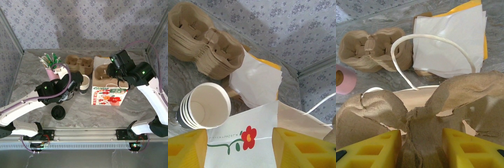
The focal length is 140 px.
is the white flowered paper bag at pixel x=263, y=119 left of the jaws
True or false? false
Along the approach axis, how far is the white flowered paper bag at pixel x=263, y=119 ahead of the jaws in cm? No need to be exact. The white flowered paper bag at pixel x=263, y=119 is 11cm ahead.
